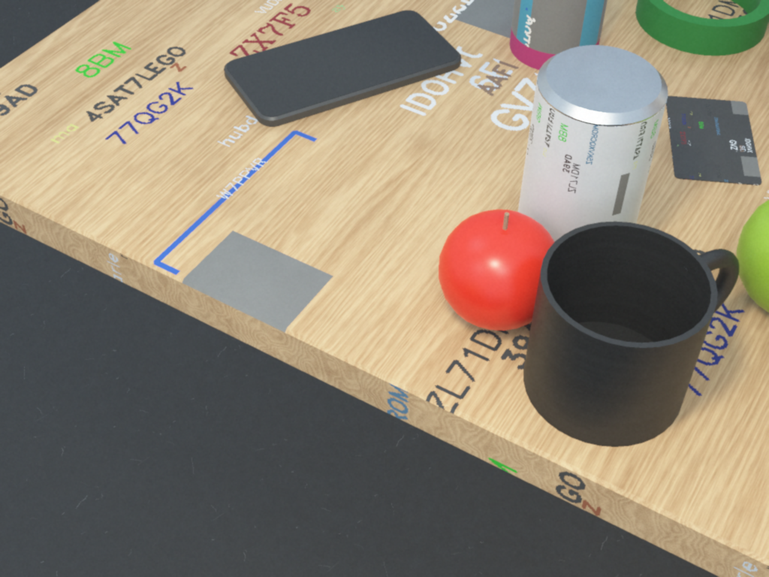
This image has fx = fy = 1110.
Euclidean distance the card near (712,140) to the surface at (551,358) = 26.4 cm
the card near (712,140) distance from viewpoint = 72.1 cm
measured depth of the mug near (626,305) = 59.2 cm
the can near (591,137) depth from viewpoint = 54.8 cm
